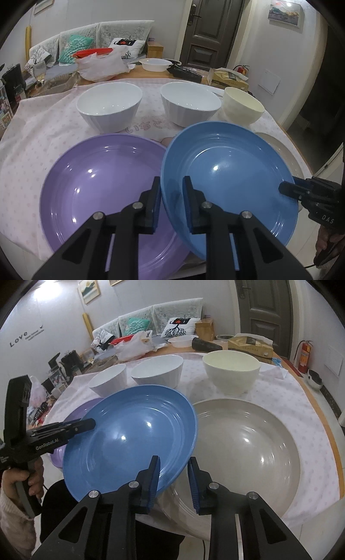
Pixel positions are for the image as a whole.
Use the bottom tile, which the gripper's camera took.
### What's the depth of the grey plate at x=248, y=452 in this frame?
15.5cm

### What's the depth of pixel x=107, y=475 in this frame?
14.8cm

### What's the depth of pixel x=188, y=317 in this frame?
117.1cm

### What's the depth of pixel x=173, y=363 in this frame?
29.0cm

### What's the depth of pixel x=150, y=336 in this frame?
57.4cm

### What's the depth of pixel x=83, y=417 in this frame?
19.0cm

